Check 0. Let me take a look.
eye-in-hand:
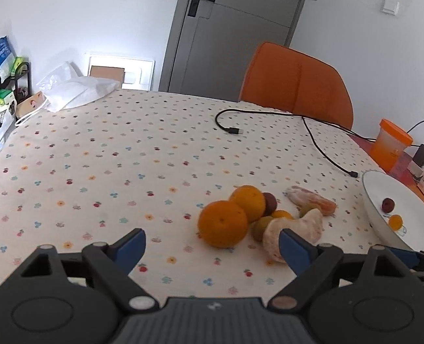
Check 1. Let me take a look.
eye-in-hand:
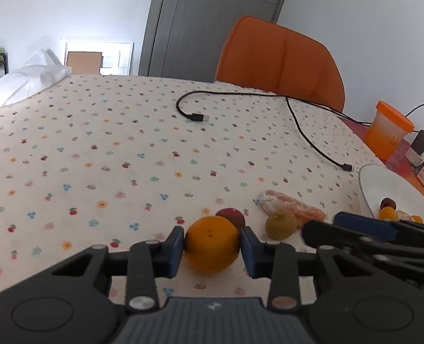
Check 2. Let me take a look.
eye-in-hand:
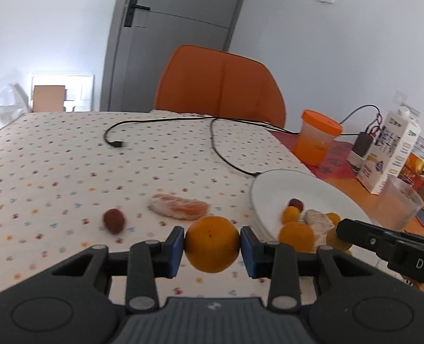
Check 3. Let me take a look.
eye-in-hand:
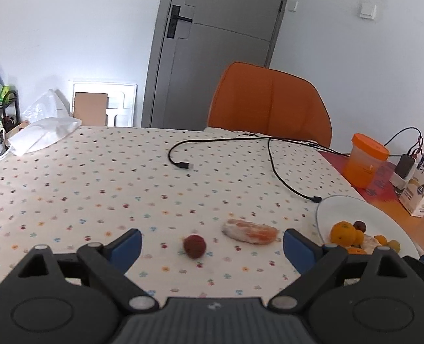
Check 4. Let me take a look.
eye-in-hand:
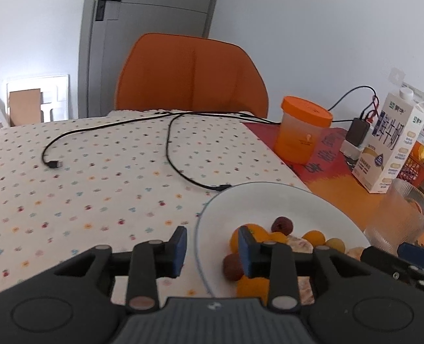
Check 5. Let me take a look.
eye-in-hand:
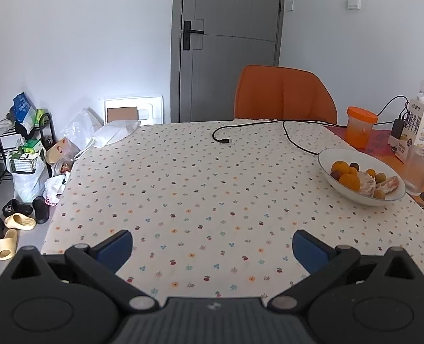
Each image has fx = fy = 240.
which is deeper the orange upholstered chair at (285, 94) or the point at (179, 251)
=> the orange upholstered chair at (285, 94)
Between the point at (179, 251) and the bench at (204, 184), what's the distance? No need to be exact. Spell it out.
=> sixteen centimetres
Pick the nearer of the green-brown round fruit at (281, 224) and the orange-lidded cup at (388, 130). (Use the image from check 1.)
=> the green-brown round fruit
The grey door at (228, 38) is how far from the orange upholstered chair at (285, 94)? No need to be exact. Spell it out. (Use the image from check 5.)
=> one hundred one centimetres
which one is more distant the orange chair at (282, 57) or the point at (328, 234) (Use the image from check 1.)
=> the orange chair at (282, 57)
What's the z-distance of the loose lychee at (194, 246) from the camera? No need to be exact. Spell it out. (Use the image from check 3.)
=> twenty-five centimetres
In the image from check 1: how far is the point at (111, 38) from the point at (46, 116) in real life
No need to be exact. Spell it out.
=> one hundred forty centimetres
